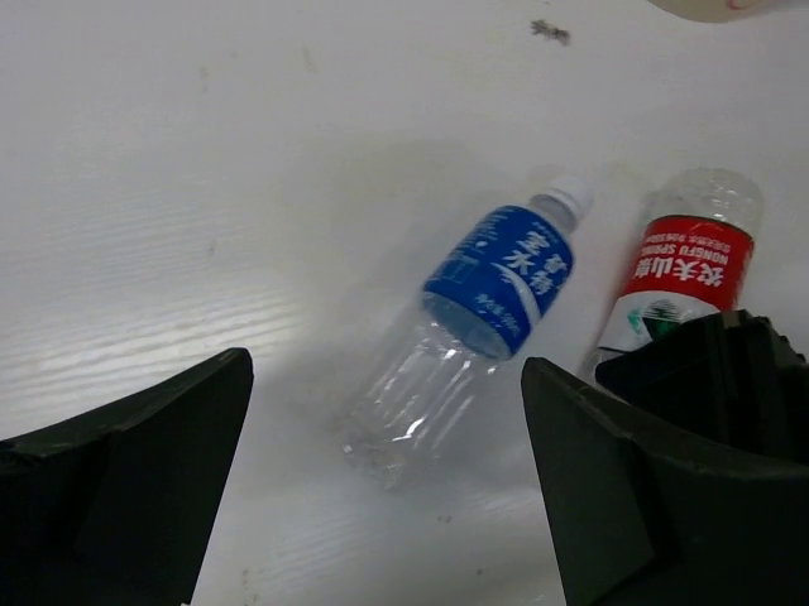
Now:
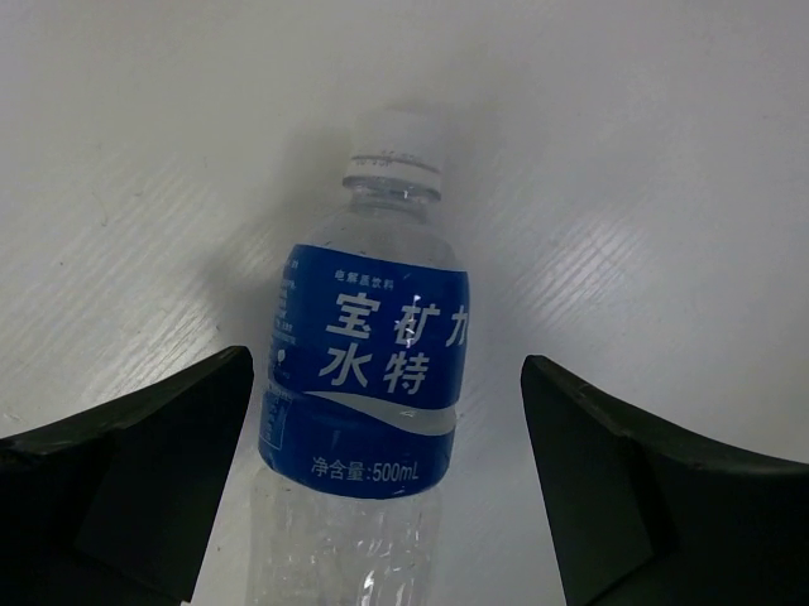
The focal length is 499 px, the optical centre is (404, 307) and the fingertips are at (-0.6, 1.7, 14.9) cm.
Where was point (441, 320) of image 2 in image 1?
[563, 272]
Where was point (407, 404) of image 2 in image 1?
[535, 296]
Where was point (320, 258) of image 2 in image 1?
[525, 213]
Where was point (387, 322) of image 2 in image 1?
[544, 251]
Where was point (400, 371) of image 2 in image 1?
[539, 280]
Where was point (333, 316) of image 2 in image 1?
[523, 237]
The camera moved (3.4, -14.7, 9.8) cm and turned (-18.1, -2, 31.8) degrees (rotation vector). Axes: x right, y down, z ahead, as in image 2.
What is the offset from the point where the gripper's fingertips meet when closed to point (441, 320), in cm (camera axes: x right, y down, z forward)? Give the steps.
Match in image 1: (563, 272)
Lens distortion: small
Corrected for the turn = (563, 272) rotated by (18.1, 2, -31.8) degrees = (506, 15)
Shift in y = 15 - 320 = -305 px
Pixels from centre = 15 - 307 = -292 px
Depth = (focal length * move down - pixels from centre * move ahead) / shift = (499 * (-14.7) - (-292) * 9.8) / (-305) = (-7335.3 - (-2861.6)) / (-305) = -4473.7 / (-305) = 14.7 cm
Right of the camera = (x - centre x) * depth / focal length = (441 - 404) * 14.7 / 499 = 1.1 cm
Down from the camera = (y - centre y) * depth / focal length = (320 - 307) * 14.7 / 499 = 0.4 cm
From the fingertips = (right, down, depth) - fingertips = (1.1, 0.4, 14.7) - (-0.6, 1.7, 14.9) = (1.7, -1.3, -0.2) cm
Between the fingers? maybe
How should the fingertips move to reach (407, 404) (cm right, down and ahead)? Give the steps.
Match in image 1: (535, 296)
Lens distortion: small
Corrected for the turn = (535, 296) rotated by (18.1, 2, -31.8) degrees = (491, 58)
Shift in y = 58 - 404 = -346 px
Pixels from centre = 58 - 307 = -249 px
Depth = (focal length * move down - pixels from centre * move ahead) / shift = (499 * (-14.7) - (-249) * 9.8) / (-346) = (-7335.3 - (-2440.2)) / (-346) = -4895.1 / (-346) = 14.1 cm
Right of the camera = (x - centre x) * depth / focal length = (407 - 404) * 14.1 / 499 = 0.1 cm
Down from the camera = (y - centre y) * depth / focal length = (404 - 307) * 14.1 / 499 = 2.7 cm
From the fingertips = (right, down, depth) - fingertips = (0.1, 2.7, 14.1) - (-0.6, 1.7, 14.9) = (0.7, 1.0, -0.8) cm
Between the fingers? yes
